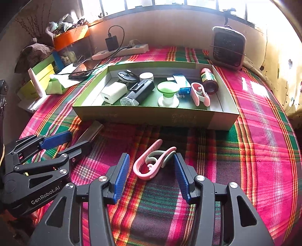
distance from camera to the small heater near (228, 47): 222 millimeters
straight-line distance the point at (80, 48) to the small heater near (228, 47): 689 millimeters
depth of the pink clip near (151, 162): 120 millimeters
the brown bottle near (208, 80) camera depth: 169 millimeters
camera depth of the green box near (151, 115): 143 millimeters
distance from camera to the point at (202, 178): 75 millimeters
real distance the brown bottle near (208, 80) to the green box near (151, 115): 121 millimeters
